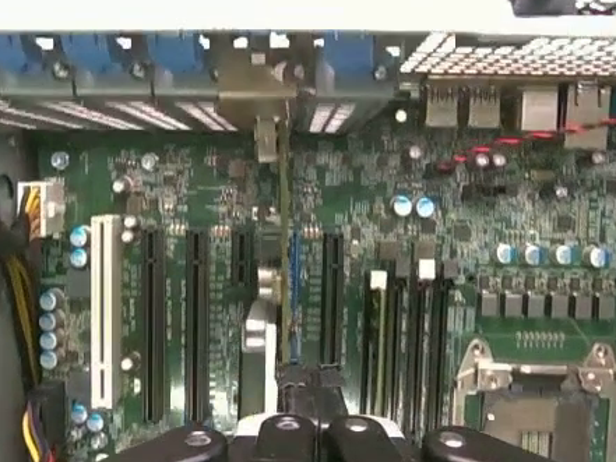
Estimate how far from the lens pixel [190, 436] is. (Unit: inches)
4.0
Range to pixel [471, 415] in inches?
10.1
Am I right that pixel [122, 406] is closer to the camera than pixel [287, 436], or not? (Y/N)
N
